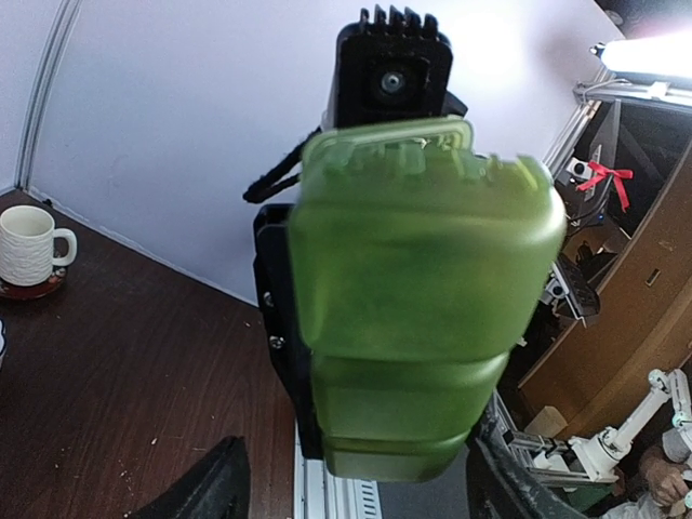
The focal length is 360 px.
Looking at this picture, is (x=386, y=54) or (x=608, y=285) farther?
(x=608, y=285)

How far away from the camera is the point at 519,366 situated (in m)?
3.133

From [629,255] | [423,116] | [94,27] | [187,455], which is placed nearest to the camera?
[423,116]

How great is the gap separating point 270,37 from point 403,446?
671mm

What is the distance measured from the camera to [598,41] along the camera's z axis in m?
0.559

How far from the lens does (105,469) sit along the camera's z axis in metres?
0.287

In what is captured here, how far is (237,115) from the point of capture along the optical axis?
60.2cm

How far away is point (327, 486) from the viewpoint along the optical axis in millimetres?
430

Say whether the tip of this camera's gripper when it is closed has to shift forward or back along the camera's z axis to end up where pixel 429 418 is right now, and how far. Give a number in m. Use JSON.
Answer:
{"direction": "back", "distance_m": 0.021}

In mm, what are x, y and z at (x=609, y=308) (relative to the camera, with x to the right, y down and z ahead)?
(2010, 301, 2398)

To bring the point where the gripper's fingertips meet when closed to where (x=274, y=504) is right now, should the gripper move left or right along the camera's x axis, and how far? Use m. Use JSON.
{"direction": "left", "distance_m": 0.099}

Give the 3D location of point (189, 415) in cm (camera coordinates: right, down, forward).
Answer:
(-21.6, 18.9, 41.5)

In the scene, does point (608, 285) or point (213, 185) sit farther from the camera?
point (608, 285)

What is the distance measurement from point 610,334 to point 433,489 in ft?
8.340

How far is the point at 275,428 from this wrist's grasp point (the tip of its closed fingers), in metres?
0.435

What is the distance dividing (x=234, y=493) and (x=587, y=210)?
63.3 centimetres

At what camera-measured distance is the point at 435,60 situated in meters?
0.095

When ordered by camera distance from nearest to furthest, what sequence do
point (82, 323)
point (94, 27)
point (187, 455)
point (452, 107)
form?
point (452, 107)
point (187, 455)
point (82, 323)
point (94, 27)

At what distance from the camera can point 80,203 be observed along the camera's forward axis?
25.03 inches

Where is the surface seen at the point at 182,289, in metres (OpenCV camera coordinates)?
(-0.320, 0.034, 0.620)

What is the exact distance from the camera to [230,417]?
451mm

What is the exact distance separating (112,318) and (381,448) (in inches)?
21.16

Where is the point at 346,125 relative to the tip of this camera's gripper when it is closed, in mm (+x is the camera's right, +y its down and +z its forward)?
(-4, -100, 19)

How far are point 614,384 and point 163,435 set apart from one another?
273.8 centimetres

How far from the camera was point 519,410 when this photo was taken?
256.8 centimetres

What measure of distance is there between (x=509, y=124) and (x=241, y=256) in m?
0.604

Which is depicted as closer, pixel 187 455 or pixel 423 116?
pixel 423 116
